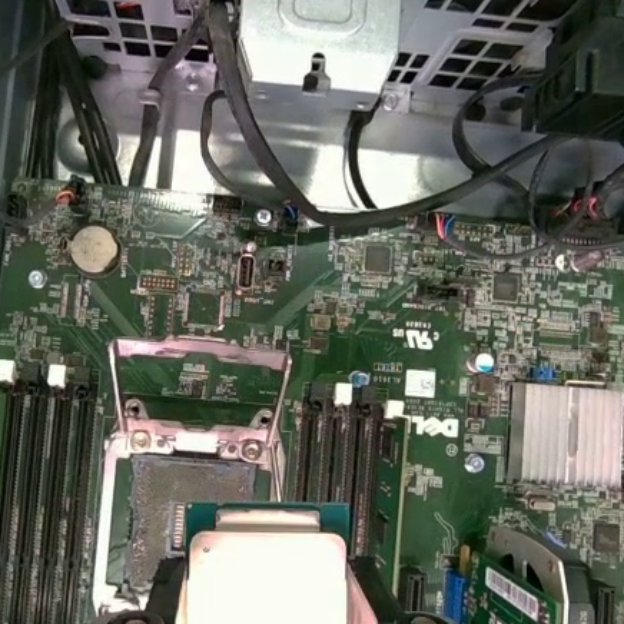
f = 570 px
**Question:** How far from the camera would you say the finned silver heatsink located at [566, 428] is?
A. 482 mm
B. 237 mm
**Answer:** B. 237 mm

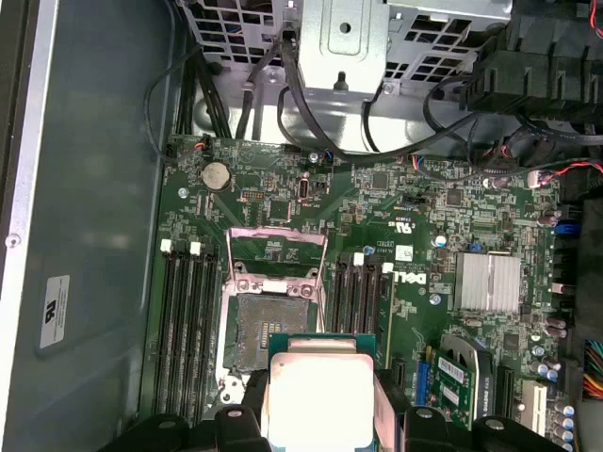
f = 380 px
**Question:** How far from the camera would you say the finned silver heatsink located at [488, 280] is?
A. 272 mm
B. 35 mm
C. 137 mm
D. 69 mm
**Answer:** A. 272 mm

